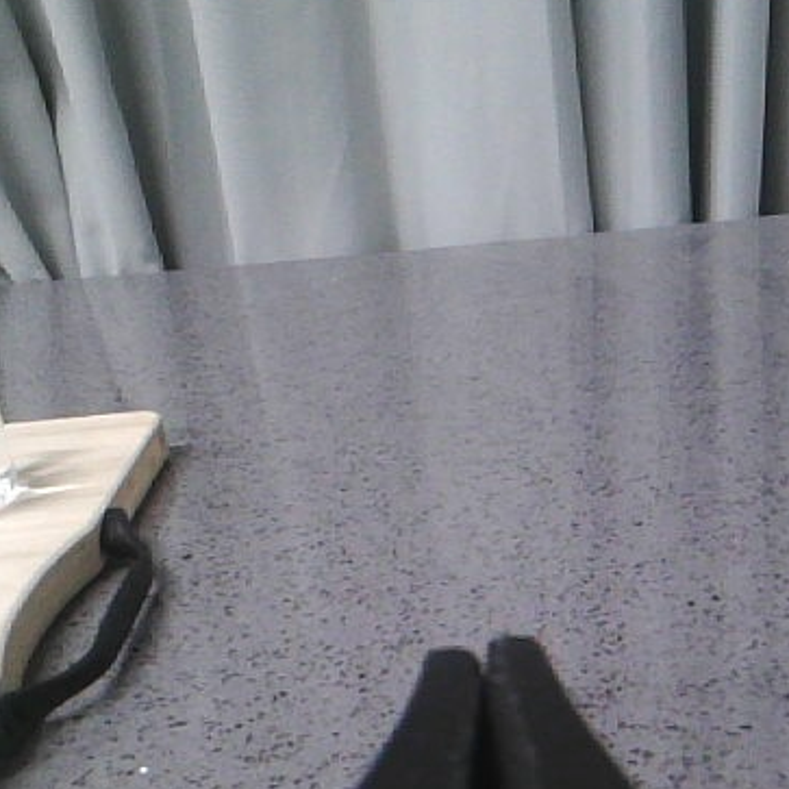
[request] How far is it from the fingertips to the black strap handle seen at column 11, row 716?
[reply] about 7.3 inches
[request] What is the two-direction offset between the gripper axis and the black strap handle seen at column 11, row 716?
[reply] 4.5 inches to the left / 3.3 inches down
